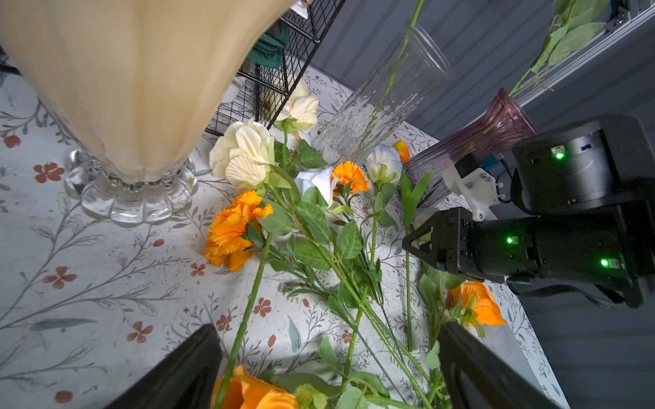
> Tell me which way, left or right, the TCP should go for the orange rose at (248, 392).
Left.
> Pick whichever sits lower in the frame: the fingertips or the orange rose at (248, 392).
The orange rose at (248, 392).
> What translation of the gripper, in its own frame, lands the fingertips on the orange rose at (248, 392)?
Left by 1.9 inches, down by 2.9 inches and forward by 0.6 inches.
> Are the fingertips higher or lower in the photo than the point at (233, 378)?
Higher.
